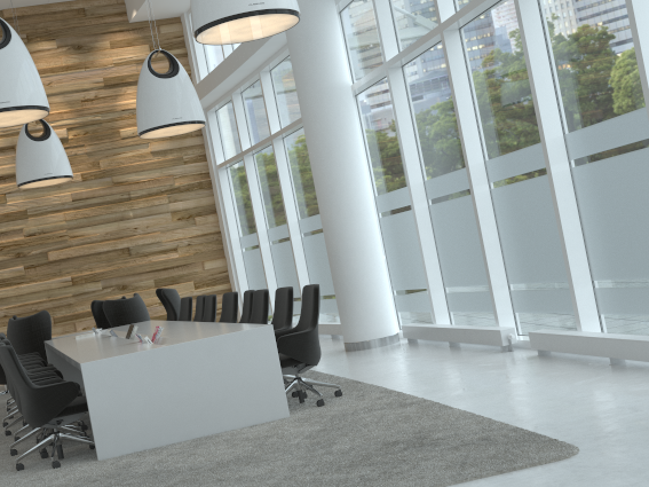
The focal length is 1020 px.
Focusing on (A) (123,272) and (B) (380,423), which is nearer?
(B) (380,423)

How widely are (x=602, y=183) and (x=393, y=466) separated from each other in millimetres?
3548

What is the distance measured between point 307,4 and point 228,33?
4.15m

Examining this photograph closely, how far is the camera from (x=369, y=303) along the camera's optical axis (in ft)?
39.6

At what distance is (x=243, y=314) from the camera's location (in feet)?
35.8

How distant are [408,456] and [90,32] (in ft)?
48.6

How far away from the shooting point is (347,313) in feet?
39.9

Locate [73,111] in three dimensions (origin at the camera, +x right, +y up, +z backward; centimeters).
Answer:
(-464, 244, -1854)

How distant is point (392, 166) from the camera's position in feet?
40.6

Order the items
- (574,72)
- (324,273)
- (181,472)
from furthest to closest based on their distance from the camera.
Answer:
1. (324,273)
2. (574,72)
3. (181,472)

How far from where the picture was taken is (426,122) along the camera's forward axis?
1121cm

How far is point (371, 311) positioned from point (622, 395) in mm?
5787

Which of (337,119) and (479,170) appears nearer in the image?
(479,170)

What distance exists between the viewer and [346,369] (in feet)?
34.2

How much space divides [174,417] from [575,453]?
3.42m

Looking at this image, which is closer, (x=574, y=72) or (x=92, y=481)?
(x=92, y=481)

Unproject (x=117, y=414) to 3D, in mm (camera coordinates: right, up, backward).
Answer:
(-1539, -1268, -7445)

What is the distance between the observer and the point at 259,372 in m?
7.80

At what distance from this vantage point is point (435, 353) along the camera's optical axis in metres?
10.4

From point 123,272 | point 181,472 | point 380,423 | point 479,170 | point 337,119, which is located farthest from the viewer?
point 123,272

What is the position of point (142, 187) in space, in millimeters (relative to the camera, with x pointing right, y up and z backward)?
(-3403, 1049, -18791)

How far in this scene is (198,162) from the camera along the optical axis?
754 inches

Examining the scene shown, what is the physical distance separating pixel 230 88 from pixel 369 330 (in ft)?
22.4
